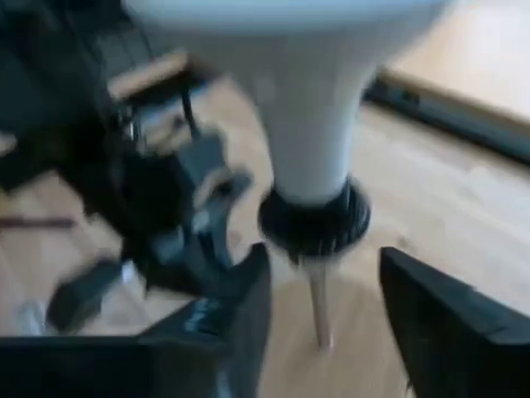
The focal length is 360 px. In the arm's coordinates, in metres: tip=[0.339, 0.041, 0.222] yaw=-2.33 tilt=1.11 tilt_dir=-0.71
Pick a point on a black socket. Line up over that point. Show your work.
Black socket: at (313, 219)
Going straight down, the gripper lands: below the image
Offset right in the image: about -0.006 m
Offset up in the image: about 0.038 m
Image right, in the arm's axes = (cos(yaw), sin(yaw)) = (cos(-2.33), sin(-2.33)) = (-0.688, -0.725)
Image up, in the arm's axes = (-sin(yaw), cos(yaw)) = (0.725, -0.688)
Move = offset right * image right + offset up * image up = -0.006 * (-0.688, -0.725) + 0.038 * (0.725, -0.688) = (0.032, -0.022) m
New position = tip + move = (0.339, 0.041) + (0.032, -0.022) = (0.371, 0.019) m
Length of the move = sqrt(0.032^2 + (-0.022)^2) = 0.039 m
Already lined up (within 0.02 m)? 0.039 >= 0.02, so no
